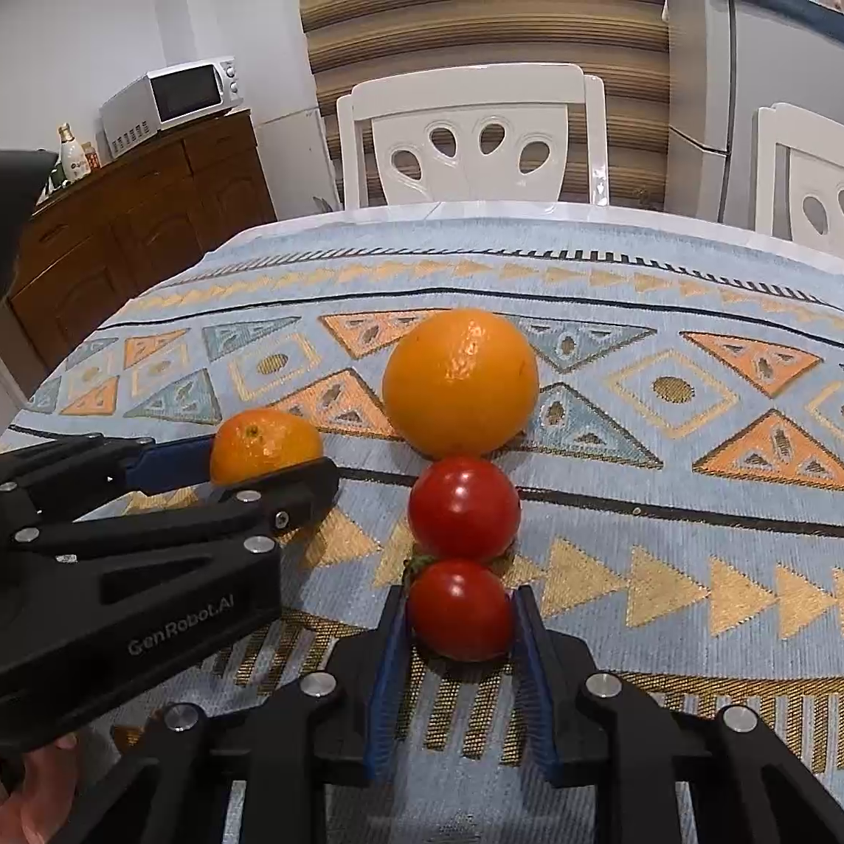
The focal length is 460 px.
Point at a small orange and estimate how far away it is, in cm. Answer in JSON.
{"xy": [254, 441], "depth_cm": 14.4}
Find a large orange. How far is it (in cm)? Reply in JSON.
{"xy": [463, 378], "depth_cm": 14.3}
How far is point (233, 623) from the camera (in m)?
0.08
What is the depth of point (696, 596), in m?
0.13
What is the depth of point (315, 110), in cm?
125.3
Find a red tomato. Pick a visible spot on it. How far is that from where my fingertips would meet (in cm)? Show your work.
Where the fingertips would meet: at (461, 612), depth ≈ 12.9 cm
Red tomato: at (463, 507), depth ≈ 12.5 cm
Forward = object depth - fingertip depth = 12.5 - 12.9 = -0.4 cm
Right of the fingertips ≈ 0.0 cm
Down from the fingertips ≈ -3.1 cm
Straight-line distance = √(forward² + right² + down²) = √((-0.4)² + 0.0² + (-3.1)²) = 3.1 cm
